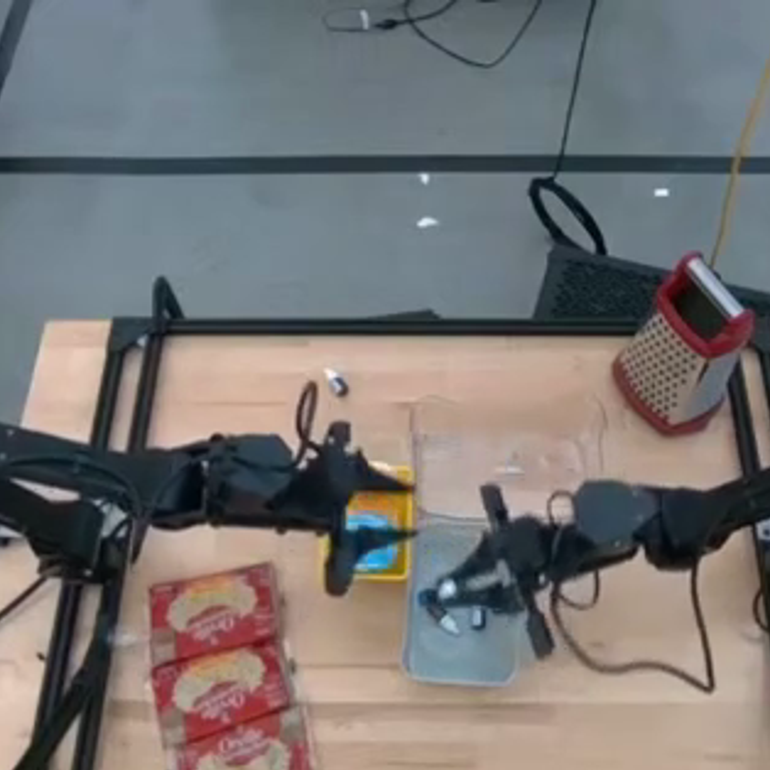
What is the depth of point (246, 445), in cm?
71.3
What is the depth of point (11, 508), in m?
0.823
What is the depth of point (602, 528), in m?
0.709
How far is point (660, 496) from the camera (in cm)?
78.9
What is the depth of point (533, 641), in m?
0.739
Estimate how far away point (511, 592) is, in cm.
78.0
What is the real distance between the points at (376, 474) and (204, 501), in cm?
18.7
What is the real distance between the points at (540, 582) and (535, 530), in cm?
4.8
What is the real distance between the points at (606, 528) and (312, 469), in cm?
28.9
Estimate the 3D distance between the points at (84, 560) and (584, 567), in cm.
57.3
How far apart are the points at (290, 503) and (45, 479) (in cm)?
22.4
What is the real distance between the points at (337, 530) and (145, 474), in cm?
19.5
